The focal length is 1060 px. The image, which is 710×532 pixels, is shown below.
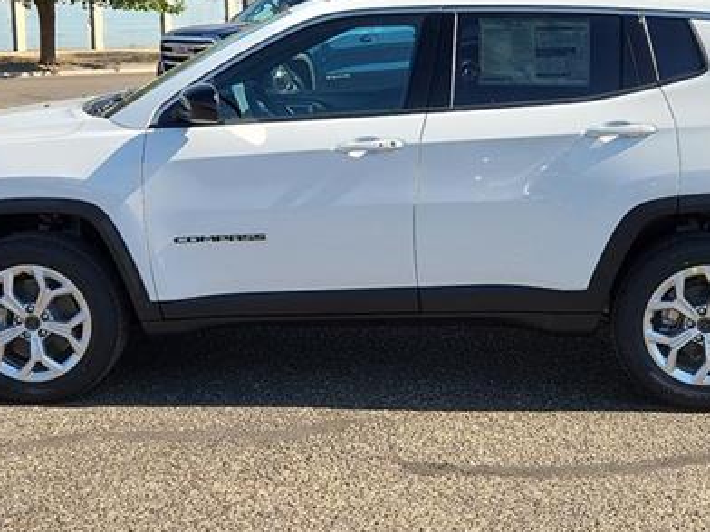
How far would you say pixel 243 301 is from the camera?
4549mm

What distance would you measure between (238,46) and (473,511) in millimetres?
2202

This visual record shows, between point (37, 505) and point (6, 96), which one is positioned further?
point (6, 96)

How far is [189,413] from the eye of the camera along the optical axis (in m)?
4.58

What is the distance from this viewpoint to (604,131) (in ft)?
14.2

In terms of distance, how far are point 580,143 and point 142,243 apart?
1.87 metres

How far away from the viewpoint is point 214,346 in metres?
5.46

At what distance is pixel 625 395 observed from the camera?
4.72m

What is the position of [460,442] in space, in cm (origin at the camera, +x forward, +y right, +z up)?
(423, 42, -70)

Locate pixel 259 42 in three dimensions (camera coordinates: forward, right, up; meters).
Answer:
(4.52, -0.41, 0.95)

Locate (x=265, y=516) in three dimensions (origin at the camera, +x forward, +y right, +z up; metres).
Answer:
(3.65, -0.30, -0.85)

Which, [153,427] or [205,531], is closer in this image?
[205,531]

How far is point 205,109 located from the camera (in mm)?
4358

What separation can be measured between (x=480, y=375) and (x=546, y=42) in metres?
1.57

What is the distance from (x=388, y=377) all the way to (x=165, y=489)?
4.59 ft

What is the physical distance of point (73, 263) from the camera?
4.53 metres

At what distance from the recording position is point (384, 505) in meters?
3.72

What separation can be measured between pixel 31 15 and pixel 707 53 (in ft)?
112

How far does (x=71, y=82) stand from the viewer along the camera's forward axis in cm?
2522

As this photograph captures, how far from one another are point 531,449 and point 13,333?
7.34 feet

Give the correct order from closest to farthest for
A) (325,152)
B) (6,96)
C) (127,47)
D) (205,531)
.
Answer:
(205,531) → (325,152) → (6,96) → (127,47)

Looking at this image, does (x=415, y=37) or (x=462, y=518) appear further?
(x=415, y=37)

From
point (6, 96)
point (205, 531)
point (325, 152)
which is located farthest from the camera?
point (6, 96)
